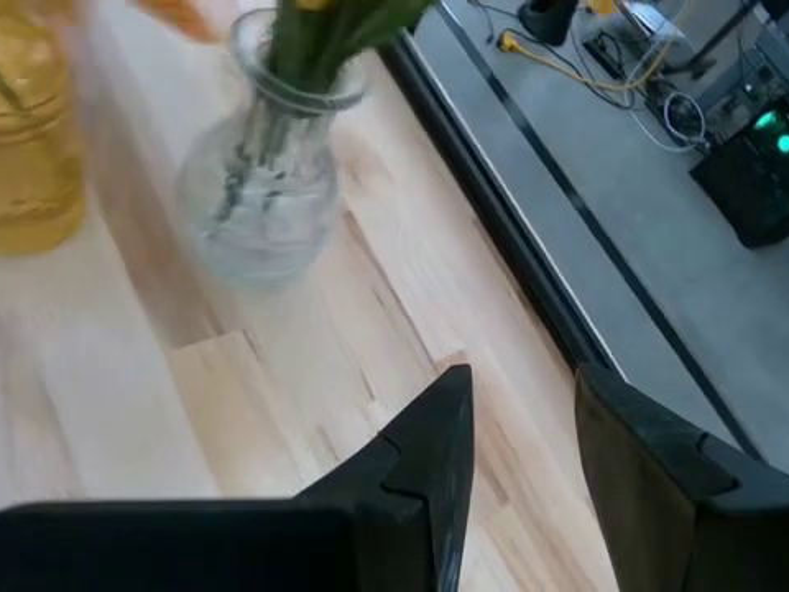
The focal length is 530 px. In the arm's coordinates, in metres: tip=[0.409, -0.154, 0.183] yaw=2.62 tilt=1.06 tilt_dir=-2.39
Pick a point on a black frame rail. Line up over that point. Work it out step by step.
Black frame rail: at (516, 249)
Going straight down, the gripper lands at: (306, 548)
Error right in the image ≈ 0.108 m
Error up in the image ≈ 0.207 m
Image right, in the arm's axes = (cos(yaw), sin(yaw)) = (cos(2.62), sin(2.62)) = (-0.867, 0.498)
Image up, in the arm's axes = (-sin(yaw), cos(yaw)) = (-0.498, -0.867)
Move = error right · image right + error up · image up = 0.108 · (-0.867, 0.498) + 0.207 · (-0.498, -0.867) = (-0.197, -0.126) m
Target = tip + move = (0.409, -0.154) + (-0.197, -0.126) = (0.212, -0.280) m
Length of the move = √((-0.197)² + (-0.126)²) = 0.234 m
Already lined up (within 0.02 m)? 0.234 ≥ 0.02, so no
